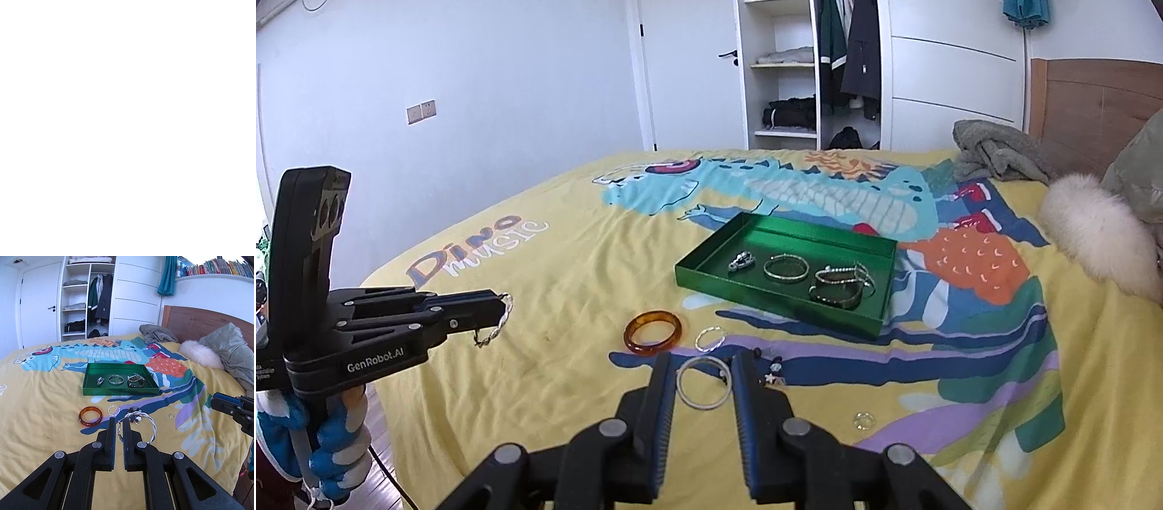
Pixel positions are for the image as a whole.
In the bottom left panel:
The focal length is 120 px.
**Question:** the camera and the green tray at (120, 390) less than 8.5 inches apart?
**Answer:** No.

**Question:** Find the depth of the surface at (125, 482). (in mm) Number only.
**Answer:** 204

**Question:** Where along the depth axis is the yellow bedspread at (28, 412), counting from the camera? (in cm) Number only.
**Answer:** 30.5

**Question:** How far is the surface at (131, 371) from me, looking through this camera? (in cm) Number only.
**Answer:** 63.2

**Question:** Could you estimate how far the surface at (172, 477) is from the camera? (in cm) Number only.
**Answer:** 5.4

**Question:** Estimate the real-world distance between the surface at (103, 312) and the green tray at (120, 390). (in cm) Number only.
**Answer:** 142.9

